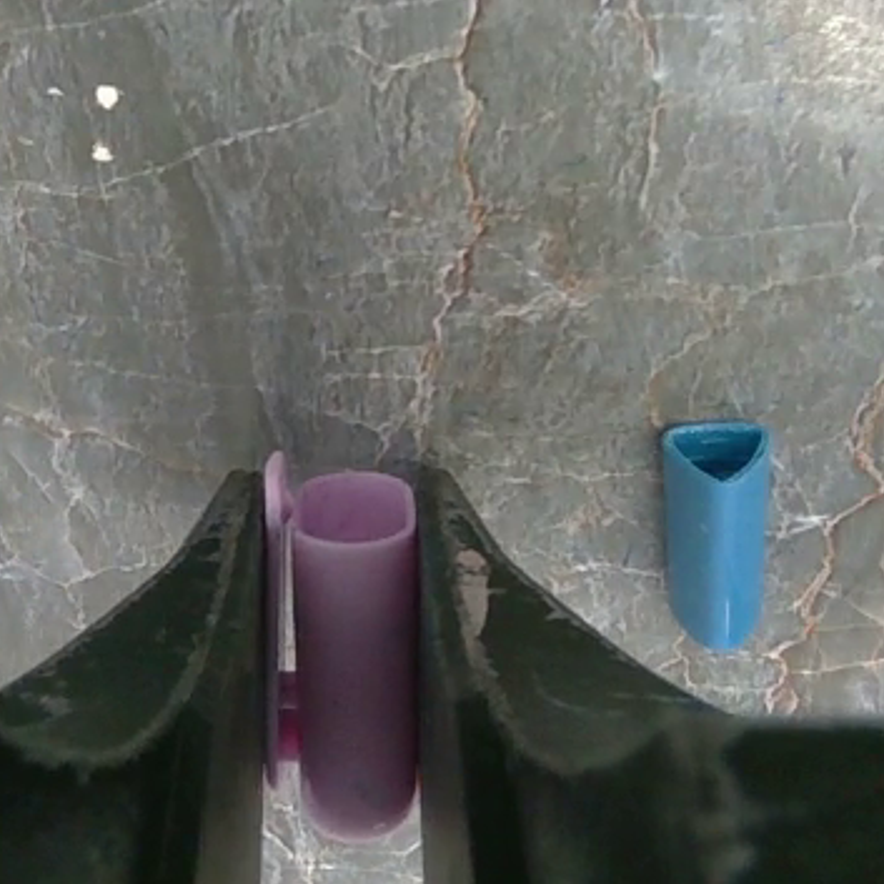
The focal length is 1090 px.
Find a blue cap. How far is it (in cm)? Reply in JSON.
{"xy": [714, 452], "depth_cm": 13.7}
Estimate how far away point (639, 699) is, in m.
0.075
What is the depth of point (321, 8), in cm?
11.6
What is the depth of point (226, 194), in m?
0.130
